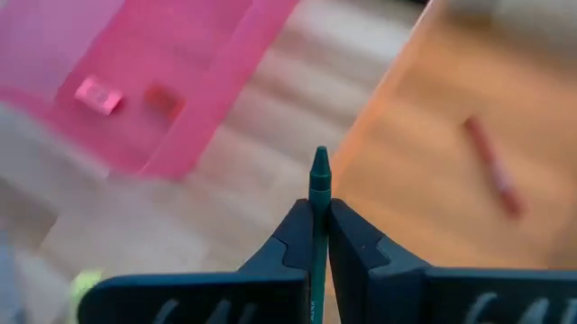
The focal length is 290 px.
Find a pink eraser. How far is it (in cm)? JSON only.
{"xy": [101, 97], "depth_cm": 27.6}
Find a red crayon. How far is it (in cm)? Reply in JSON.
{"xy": [501, 180], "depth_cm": 22.9}
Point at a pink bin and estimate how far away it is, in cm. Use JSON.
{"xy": [187, 45], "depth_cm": 29.0}
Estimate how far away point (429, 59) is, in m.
0.262
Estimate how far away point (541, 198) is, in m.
0.226
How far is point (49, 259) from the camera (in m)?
0.254
